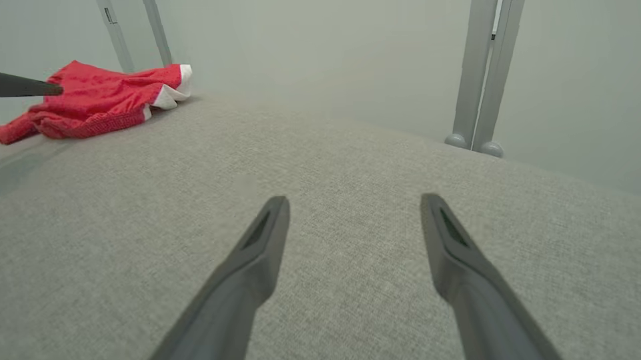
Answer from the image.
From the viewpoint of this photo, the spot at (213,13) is 34.9 inches away.
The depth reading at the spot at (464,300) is 2.9 inches.
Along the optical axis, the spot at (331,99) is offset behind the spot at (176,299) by 23.2 inches.
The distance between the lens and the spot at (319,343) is 5.7 inches.
